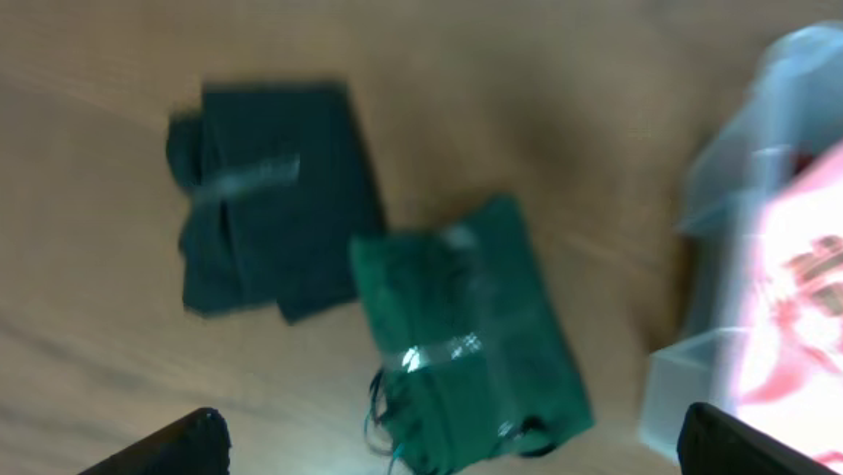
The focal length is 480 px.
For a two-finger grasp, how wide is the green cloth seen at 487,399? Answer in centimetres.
12.2 cm.
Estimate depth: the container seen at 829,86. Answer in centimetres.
28.8 cm.
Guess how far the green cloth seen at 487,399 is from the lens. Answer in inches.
11.9 in.
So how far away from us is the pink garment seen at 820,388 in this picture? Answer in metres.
0.227 m.
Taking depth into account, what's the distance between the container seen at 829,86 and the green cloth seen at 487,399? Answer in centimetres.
28.7 cm.
